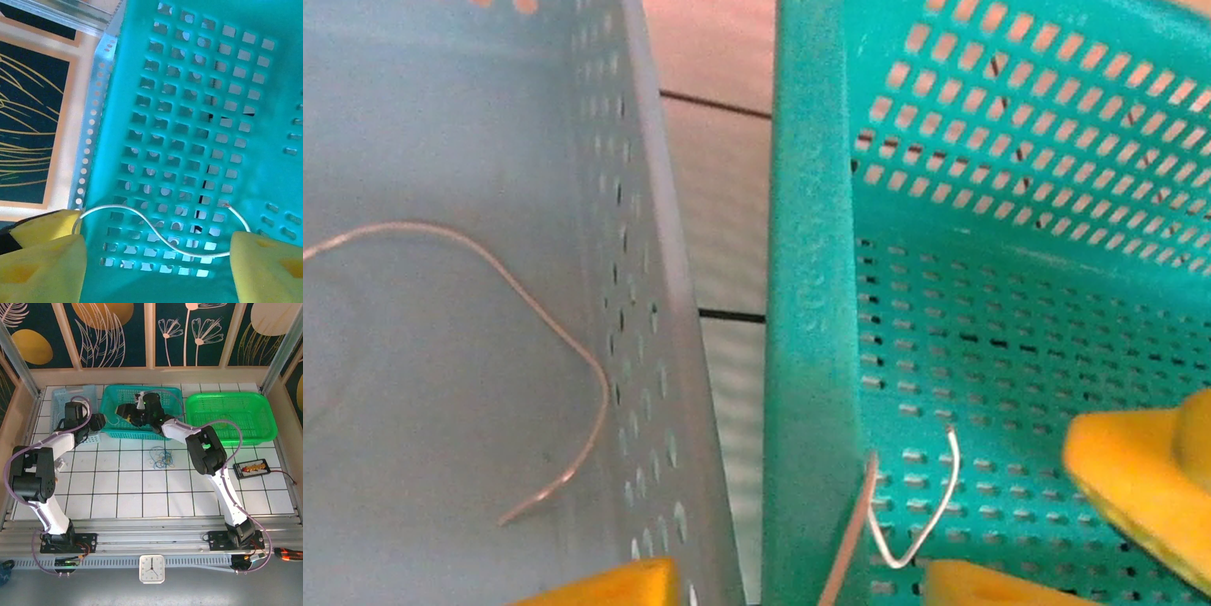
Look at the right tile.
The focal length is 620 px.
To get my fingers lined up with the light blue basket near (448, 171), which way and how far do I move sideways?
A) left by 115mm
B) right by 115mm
A
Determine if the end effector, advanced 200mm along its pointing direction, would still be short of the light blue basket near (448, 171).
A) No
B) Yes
A
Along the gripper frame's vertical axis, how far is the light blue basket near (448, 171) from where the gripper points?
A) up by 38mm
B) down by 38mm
A
